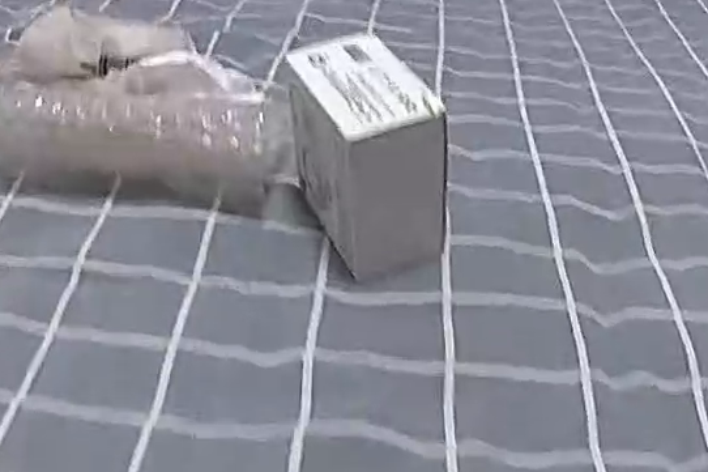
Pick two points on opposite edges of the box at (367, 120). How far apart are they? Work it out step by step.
Physical span ≈ 9.9 cm
Edges: (349, 36), (399, 271)
Apparent span = √((399 − 349)² + (271 − 36)²) = 240 px
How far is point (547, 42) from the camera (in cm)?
56.7
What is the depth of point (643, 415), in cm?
27.4
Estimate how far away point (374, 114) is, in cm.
28.7
